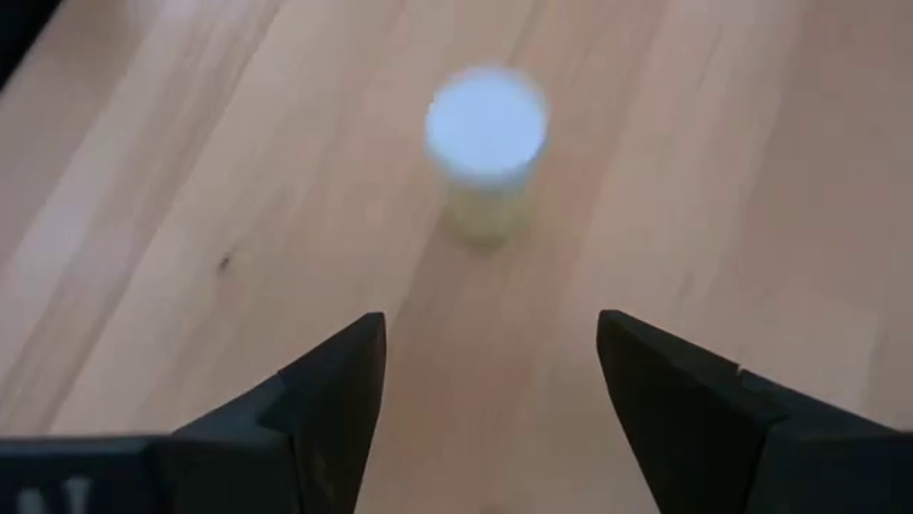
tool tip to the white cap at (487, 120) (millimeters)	50
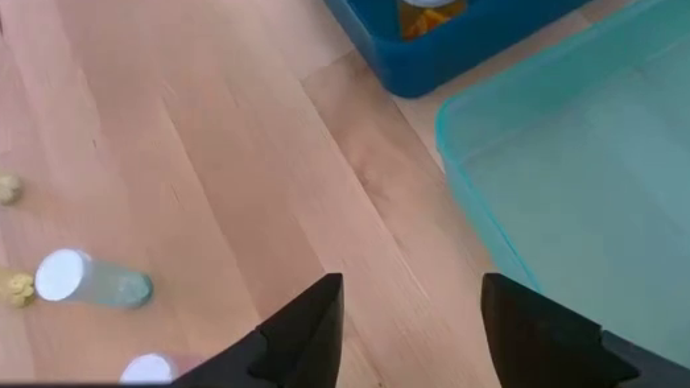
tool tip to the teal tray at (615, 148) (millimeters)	204
